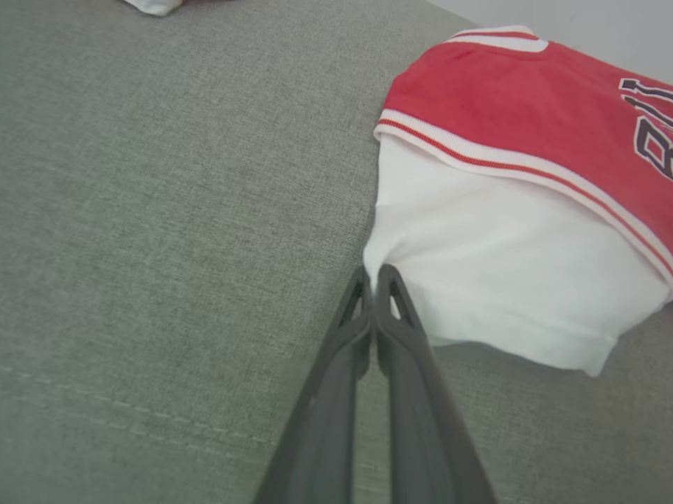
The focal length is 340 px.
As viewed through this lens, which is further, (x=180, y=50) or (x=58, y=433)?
(x=180, y=50)

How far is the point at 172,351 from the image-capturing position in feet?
0.389

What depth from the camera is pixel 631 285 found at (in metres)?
0.142

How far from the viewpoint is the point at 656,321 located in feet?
0.510

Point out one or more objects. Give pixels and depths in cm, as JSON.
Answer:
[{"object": "white sleeve", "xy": [502, 266], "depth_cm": 14.3}]

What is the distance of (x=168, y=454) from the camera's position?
10.7 centimetres

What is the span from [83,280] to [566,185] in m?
0.209

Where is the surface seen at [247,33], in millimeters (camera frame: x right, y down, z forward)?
(-49, -123, 198)

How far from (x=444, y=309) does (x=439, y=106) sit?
11.2 cm

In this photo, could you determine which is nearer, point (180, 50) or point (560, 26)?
point (180, 50)

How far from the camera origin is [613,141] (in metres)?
0.181

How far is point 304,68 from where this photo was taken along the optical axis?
19.1cm

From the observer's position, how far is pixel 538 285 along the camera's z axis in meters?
0.141

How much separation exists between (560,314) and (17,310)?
200 millimetres

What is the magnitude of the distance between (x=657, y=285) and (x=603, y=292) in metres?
0.030

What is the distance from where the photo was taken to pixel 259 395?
117 millimetres

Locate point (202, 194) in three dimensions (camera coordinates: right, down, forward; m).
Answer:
(-0.053, -0.023, 0.141)

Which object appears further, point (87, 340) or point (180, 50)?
point (180, 50)
